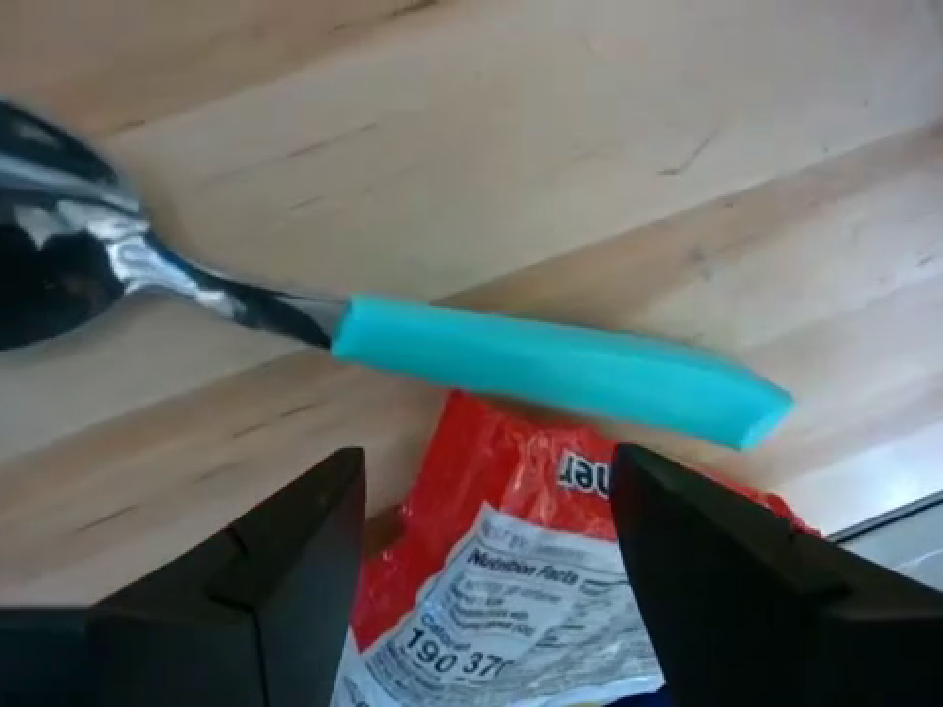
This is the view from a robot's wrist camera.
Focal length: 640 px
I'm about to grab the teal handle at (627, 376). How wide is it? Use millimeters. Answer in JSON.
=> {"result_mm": 14}
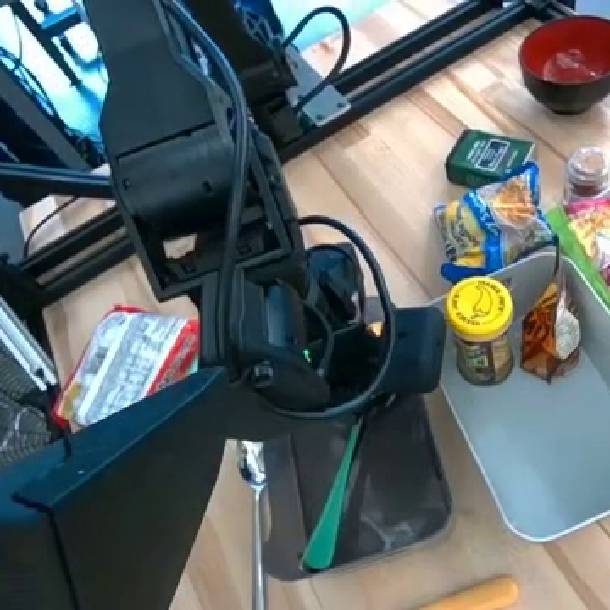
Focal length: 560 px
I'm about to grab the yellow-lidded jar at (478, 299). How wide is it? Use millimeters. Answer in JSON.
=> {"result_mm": 39}
